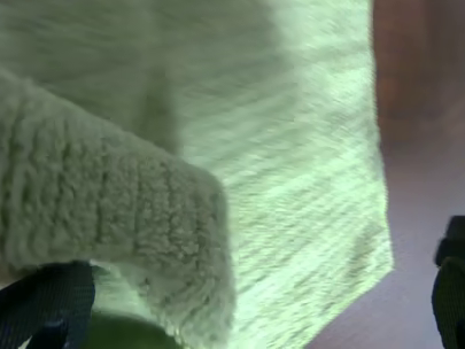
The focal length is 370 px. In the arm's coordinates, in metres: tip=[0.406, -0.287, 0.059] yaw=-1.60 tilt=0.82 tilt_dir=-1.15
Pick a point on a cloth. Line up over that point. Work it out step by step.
Cloth: pixel (269, 85)
Where the gripper would land: (137, 213)
Error right in the picture ≈ 0.067 m
Error up in the picture ≈ 0.050 m
Picture right, in the arm's axes = (cos(yaw), sin(yaw)) = (cos(-1.60), sin(-1.60)) = (-0.029, -1.000)
Picture up, in the arm's axes = (-sin(yaw), cos(yaw)) = (1.000, -0.029)
Move = error right · picture right + error up · picture up = 0.067 · (-0.029, -1.000) + 0.050 · (1.000, -0.029) = (0.048, -0.068) m
Goal = tip + move = (0.406, -0.287) + (0.048, -0.068) = (0.454, -0.355) m
Distance to move = √(0.048² + (-0.068)²) = 0.083 m
Already lined up (within 0.02 m)? 0.083 ≥ 0.02, so no
